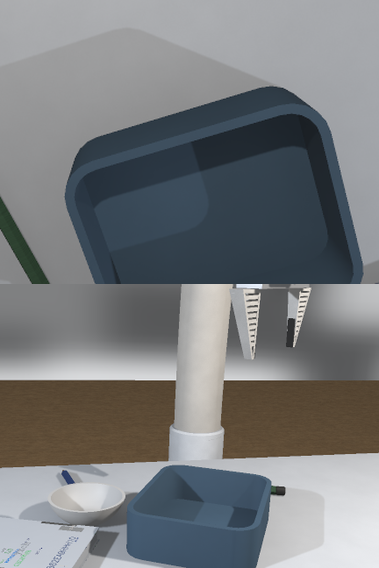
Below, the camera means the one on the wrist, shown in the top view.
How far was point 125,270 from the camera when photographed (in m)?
0.35

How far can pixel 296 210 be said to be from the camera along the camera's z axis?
0.34m

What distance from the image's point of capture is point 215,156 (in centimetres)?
32.8

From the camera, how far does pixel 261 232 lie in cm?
34.7

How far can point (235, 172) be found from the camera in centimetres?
33.3

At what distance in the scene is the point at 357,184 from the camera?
346 mm
